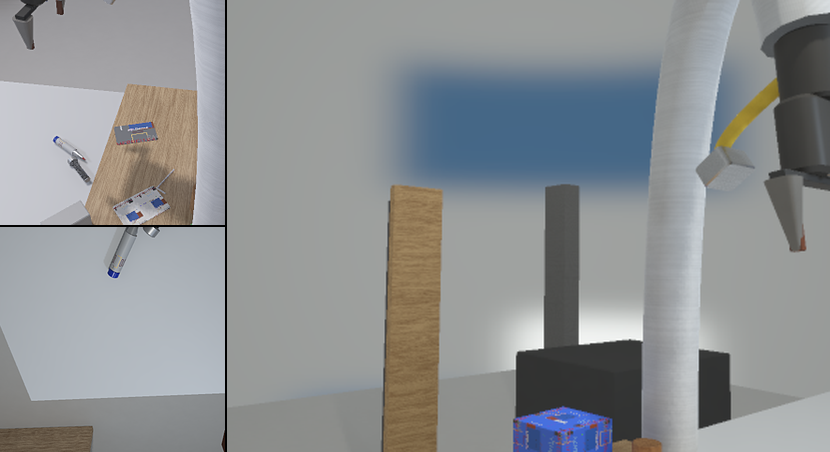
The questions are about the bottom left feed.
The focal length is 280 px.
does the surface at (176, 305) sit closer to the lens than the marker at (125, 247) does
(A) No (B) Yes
A

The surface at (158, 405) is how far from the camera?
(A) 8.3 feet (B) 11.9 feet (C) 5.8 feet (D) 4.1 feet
C

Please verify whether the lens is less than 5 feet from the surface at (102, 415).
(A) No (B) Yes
A

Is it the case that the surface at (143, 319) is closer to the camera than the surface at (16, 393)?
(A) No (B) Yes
B

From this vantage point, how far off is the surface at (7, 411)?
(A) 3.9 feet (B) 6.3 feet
B

